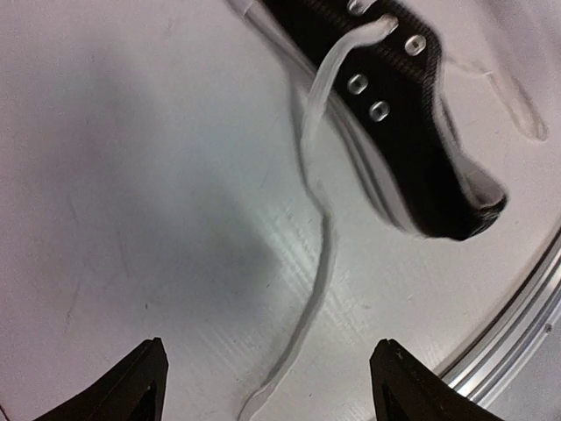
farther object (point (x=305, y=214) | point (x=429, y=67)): point (x=305, y=214)
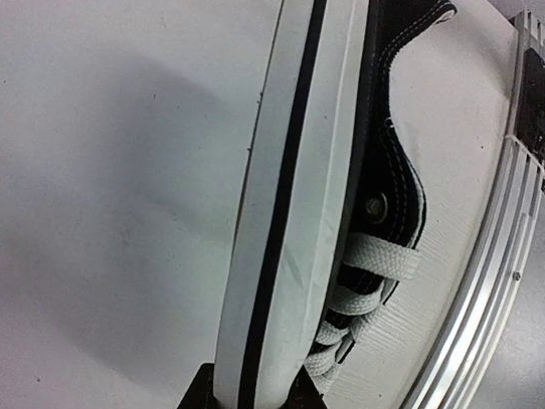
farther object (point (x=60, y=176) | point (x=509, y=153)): point (x=509, y=153)
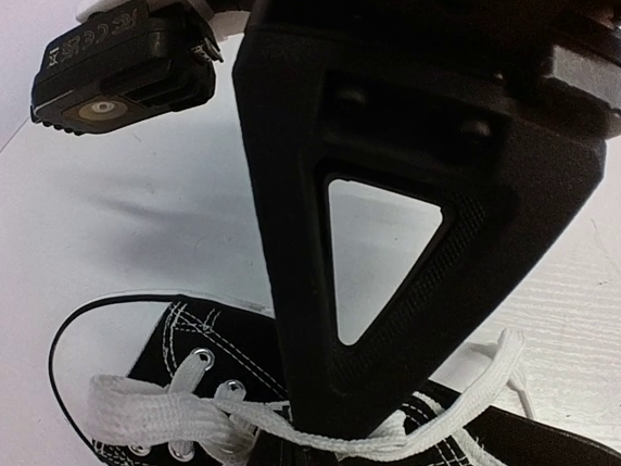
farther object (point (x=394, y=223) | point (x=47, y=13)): point (x=47, y=13)
